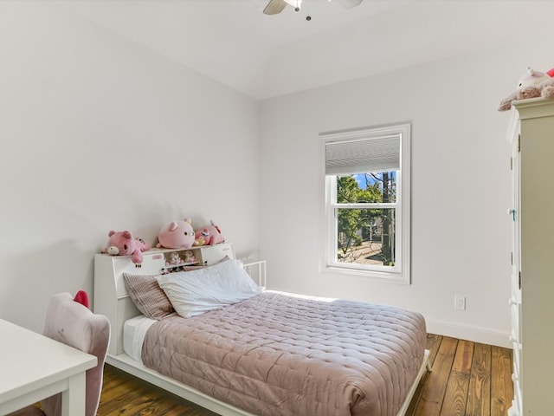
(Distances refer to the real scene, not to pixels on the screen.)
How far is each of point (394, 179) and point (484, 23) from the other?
1530 mm

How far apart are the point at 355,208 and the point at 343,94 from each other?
50.2 inches

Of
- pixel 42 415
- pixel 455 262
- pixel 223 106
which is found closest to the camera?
pixel 42 415

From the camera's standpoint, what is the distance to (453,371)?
246cm

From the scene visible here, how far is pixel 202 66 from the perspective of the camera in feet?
11.2

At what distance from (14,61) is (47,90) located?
23 centimetres

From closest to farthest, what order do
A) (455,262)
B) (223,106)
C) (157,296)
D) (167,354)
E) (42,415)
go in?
(42,415) → (167,354) → (157,296) → (455,262) → (223,106)

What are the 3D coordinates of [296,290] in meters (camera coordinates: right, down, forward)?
(0.24, 1.00, 4.00)

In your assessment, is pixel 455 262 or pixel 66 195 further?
pixel 455 262

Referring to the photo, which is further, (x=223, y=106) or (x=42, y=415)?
(x=223, y=106)

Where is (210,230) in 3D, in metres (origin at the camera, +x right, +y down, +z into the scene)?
(-0.67, 0.22, 3.32)

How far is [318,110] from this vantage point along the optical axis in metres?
3.86

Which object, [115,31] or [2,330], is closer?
[2,330]

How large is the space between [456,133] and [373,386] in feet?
8.30

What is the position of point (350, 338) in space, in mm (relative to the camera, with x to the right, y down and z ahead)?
(430, 766, 1944)

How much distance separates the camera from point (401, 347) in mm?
1861

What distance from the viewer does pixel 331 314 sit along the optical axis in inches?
95.6

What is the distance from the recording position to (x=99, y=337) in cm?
111

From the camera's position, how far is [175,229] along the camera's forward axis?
9.54ft

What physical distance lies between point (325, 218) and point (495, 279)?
5.65 ft

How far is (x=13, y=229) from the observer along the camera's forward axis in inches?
83.9

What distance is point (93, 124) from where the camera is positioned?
2561mm

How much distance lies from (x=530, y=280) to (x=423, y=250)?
1877mm
